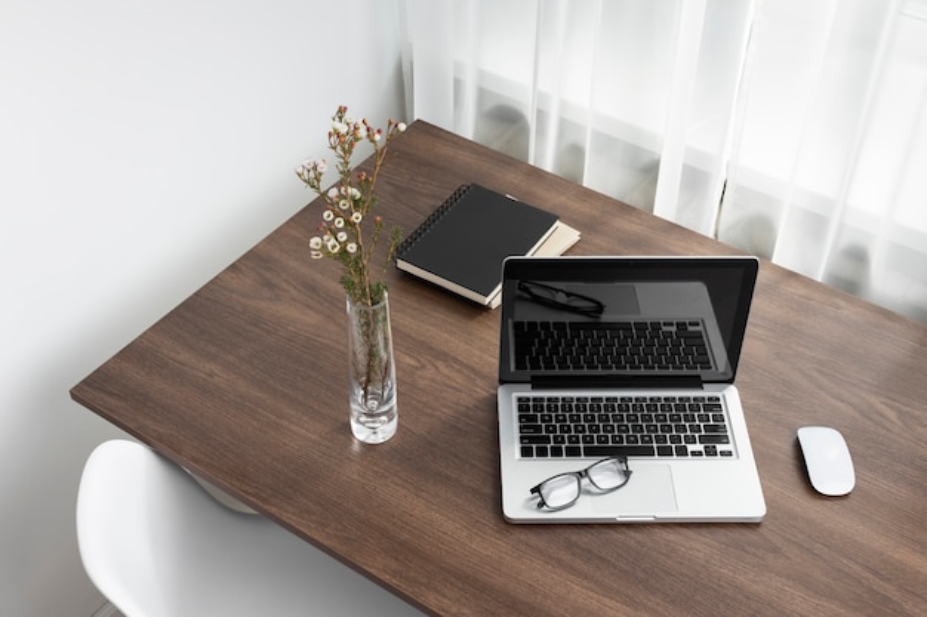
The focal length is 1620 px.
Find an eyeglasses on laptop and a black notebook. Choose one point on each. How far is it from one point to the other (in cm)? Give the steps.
Eyeglasses on laptop: at (572, 483), depth ≈ 205.2 cm
Black notebook: at (480, 241), depth ≈ 235.0 cm
Offset in the image plane ≈ 33.7 cm
Depth offset = 235.0 - 205.2 = 29.8 cm
Distance = √(offset in the image plane² + depth offset²) = √(33.7² + 29.8²) = 45.0 cm
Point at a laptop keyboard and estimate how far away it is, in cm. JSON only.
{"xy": [622, 426], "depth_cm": 212.0}
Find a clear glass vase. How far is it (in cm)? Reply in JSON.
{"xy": [370, 372], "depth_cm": 206.2}
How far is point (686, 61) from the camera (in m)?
2.45
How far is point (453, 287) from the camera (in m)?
2.30
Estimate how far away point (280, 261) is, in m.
2.38
